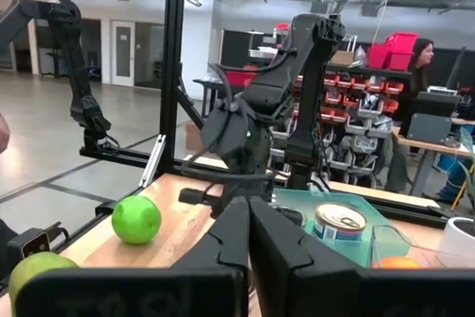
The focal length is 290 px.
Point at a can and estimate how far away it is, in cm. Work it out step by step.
Location: (340, 223)
Endpoints: (315, 219), (366, 224)
Apparent size = √((366 - 315)² + (224 - 219)²) = 51 px
Actual size ≈ 8.1 cm
Distance = focal length × actual size / apparent size = 290 × 8.1 / 51 = 46.1 cm
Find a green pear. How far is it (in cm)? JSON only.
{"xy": [45, 261], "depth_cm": 32.6}
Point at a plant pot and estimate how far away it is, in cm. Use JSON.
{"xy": [465, 250], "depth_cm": 48.0}
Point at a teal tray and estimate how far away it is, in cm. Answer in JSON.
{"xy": [301, 201], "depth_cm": 61.6}
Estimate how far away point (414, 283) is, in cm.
3.5
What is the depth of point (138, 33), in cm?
489.7
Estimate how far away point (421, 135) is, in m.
1.909
